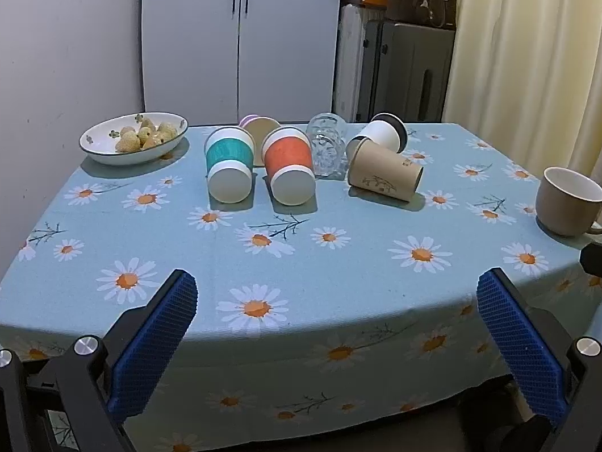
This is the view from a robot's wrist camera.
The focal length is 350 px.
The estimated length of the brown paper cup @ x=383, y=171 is 9.2 cm.
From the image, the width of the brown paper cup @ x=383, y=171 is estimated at 5.7 cm.
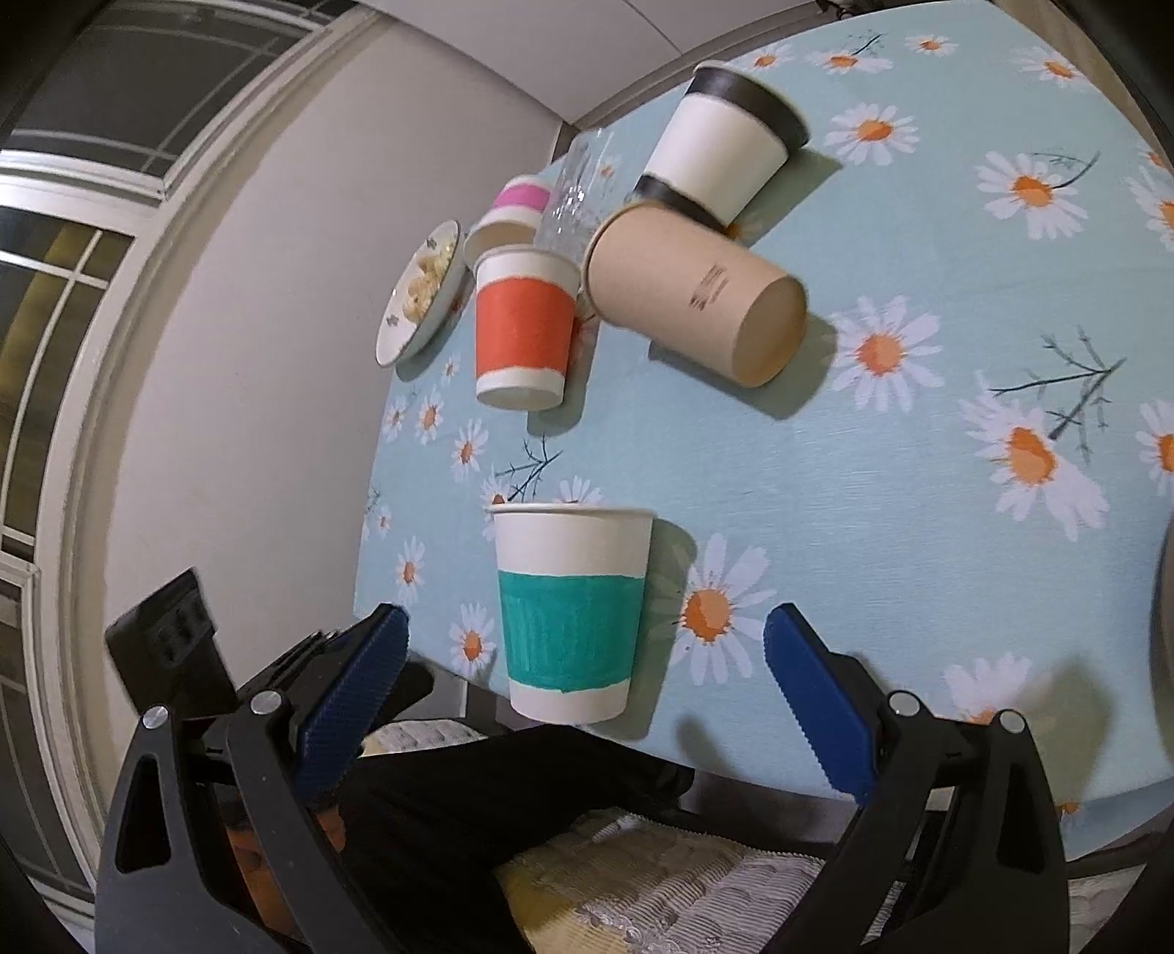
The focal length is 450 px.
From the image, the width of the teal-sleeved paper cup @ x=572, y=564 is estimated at 5.9 cm.
